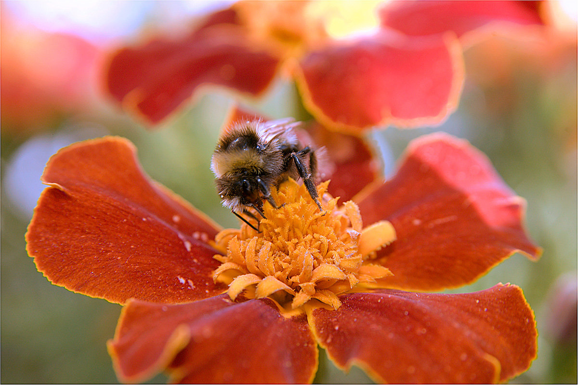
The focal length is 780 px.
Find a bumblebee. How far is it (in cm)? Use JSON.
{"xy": [260, 164], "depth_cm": 7.4}
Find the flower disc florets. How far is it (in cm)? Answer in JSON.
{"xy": [301, 250], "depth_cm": 7.3}
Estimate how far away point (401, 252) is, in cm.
8.2
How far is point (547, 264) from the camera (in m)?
0.097
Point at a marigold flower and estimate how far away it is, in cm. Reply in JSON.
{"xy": [293, 272], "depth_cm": 7.2}
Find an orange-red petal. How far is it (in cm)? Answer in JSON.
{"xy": [431, 336], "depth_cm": 6.5}
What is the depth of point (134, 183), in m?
0.080
